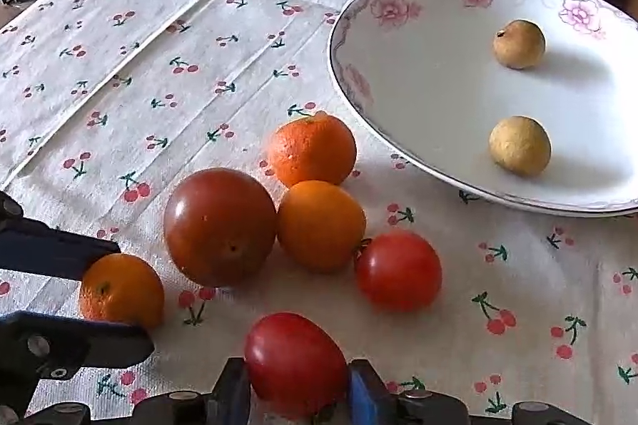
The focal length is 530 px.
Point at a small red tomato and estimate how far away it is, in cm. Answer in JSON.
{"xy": [399, 270], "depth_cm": 17.1}
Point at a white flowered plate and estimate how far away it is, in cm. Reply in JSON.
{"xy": [413, 85], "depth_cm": 24.5}
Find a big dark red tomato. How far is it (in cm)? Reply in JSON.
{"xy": [220, 227], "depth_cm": 17.4}
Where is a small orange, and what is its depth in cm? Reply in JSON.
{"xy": [122, 292], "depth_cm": 16.9}
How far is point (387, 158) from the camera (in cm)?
22.9
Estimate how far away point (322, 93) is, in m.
0.257
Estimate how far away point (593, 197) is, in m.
0.190
